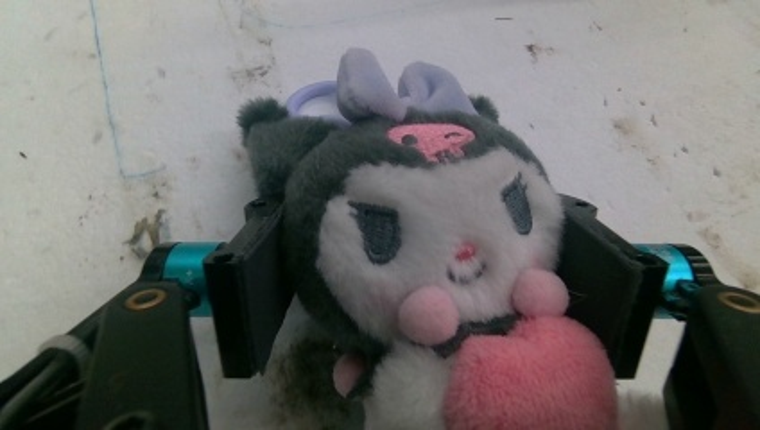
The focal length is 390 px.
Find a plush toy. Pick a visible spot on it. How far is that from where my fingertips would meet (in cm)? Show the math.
Where the fingertips would meet: pixel (415, 237), depth ≈ 11.2 cm
Plush toy: pixel (418, 196), depth ≈ 7.8 cm
Ahead = object depth - fingertip depth = 7.8 - 11.2 = -3.4 cm
Right of the fingertips ≈ -0.3 cm
Down from the fingertips ≈ -1.0 cm
Straight-line distance = √(ahead² + right² + down²) = √((-3.4)² + (-0.3)² + (-1.0)²) = 3.6 cm
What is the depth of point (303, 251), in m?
0.083
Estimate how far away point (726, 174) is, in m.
0.150
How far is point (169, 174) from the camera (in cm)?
12.7
